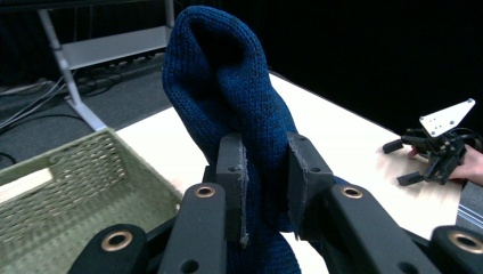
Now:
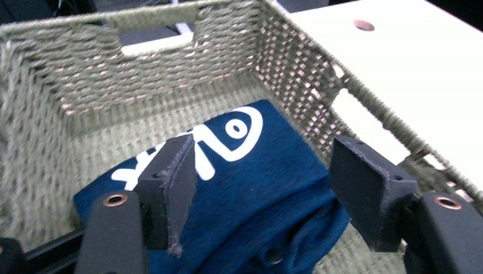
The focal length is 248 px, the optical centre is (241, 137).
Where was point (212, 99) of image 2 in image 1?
[88, 219]
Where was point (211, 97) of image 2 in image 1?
[87, 217]
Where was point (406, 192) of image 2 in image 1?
on the gripper
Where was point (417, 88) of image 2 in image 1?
hidden
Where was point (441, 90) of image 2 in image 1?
hidden
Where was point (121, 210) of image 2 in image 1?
on the gripper
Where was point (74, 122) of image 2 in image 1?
out of view
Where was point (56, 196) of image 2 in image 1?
out of view
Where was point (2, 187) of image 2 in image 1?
out of view
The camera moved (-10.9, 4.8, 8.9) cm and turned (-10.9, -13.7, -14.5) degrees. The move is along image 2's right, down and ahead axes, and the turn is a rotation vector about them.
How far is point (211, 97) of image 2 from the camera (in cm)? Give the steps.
Same point in image 1: (87, 217)
Lens distortion: small
With the camera's turn undone = (87, 217) rotated by (10.9, 13.7, 14.5) degrees = (155, 134)
Parallax in x = 155 - 211 = -56 px
Pixels from centre = 155 - 241 = -86 px
Depth = (focal length * move right - pixels from centre * move ahead) / parallax = (248 * (-10.9) - (-86) * 8.9) / (-56) = (-2703.2 - (-765.4)) / (-56) = -1937.8 / (-56) = 34.6 cm
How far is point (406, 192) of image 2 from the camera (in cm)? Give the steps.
Same point in image 1: it moves with the camera, so can't triangulate
Estimated depth: about 7.1 cm
